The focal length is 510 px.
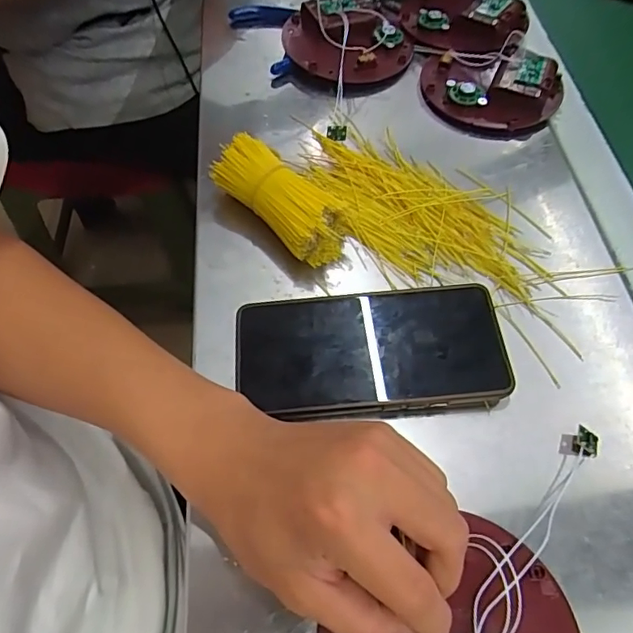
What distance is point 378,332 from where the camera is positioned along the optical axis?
314 mm

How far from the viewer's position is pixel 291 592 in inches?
8.47

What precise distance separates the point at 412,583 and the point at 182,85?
66.9cm

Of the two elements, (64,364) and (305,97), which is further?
(305,97)

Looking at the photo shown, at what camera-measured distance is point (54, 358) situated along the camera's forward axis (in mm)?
279

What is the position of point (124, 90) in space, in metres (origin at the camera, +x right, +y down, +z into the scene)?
(-0.254, -0.299, 0.669)

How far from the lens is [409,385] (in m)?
0.297

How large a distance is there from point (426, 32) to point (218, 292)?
0.321 m

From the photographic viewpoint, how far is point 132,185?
850mm

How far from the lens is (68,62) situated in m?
0.646

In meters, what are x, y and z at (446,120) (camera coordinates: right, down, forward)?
(0.109, -0.165, 0.426)

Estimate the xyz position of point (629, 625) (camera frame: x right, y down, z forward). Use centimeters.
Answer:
(15.5, 15.3, 25.1)

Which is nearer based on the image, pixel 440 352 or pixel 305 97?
pixel 440 352

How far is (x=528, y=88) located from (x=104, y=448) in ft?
1.422

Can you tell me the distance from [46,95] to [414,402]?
67.9 centimetres

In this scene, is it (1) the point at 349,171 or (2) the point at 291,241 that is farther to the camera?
(1) the point at 349,171

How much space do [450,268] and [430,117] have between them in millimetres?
158

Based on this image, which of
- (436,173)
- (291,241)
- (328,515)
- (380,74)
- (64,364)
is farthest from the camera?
(380,74)

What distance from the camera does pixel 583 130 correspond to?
0.439m

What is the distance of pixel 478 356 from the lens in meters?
0.304

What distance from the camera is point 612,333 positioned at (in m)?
0.329

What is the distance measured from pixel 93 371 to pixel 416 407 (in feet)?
0.597

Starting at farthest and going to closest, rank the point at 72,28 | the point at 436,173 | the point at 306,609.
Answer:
the point at 72,28
the point at 436,173
the point at 306,609
